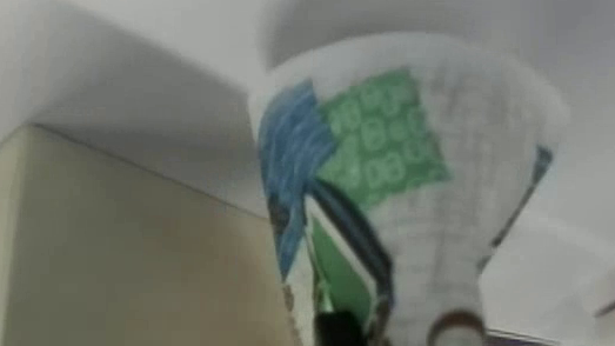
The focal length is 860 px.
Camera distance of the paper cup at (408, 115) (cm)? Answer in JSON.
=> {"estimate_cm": 16.3}
